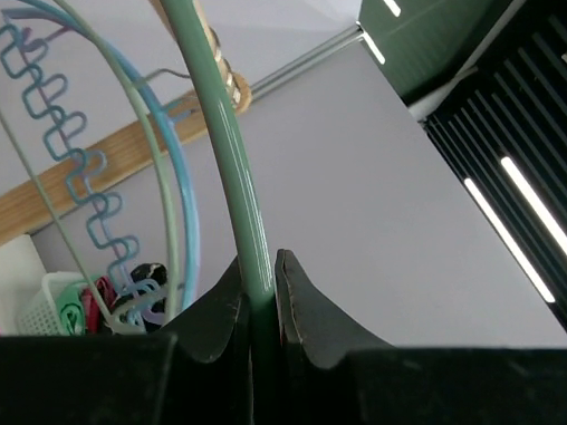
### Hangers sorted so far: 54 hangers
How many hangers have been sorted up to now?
So far, 54 hangers have been sorted.

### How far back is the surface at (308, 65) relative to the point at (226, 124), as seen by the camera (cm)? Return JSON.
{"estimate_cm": 94.6}

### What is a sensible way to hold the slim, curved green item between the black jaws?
Gently, without bending it sharply

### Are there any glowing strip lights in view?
Yes, bright strip lights are visible.

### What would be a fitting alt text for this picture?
Black gripper jaws hold a green plastic item near a wooden bar and a white basket.

